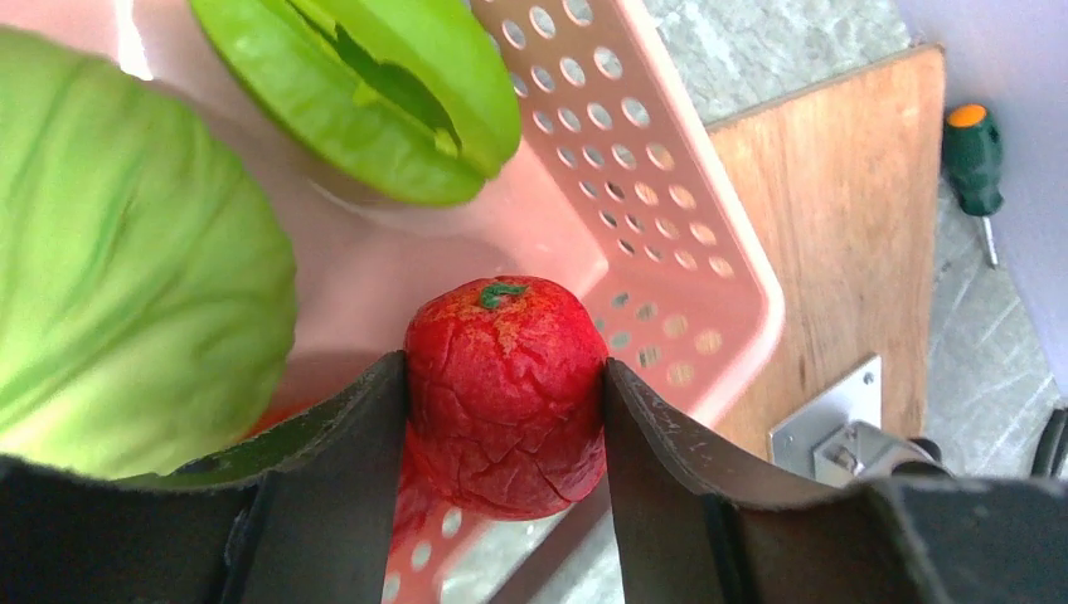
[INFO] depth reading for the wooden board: 269 mm
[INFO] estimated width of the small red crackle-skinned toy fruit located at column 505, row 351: 46 mm
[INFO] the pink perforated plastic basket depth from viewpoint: 199 mm
